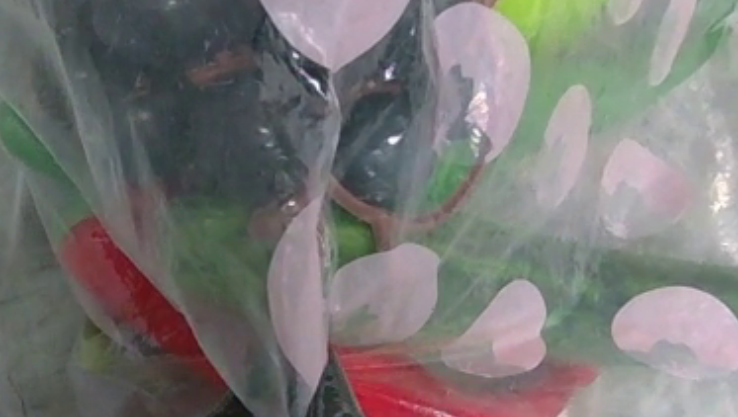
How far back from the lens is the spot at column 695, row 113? In camera coordinates, the spot at column 695, row 113 has a depth of 268 millimeters.
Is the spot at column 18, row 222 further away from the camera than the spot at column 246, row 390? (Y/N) Y
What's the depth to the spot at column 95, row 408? From the lens, the spot at column 95, row 408 is about 169 millimeters away.
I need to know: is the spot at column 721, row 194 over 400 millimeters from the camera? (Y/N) N
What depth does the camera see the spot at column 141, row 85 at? Seen from the camera, the spot at column 141, row 85 lies at a depth of 120 millimeters.
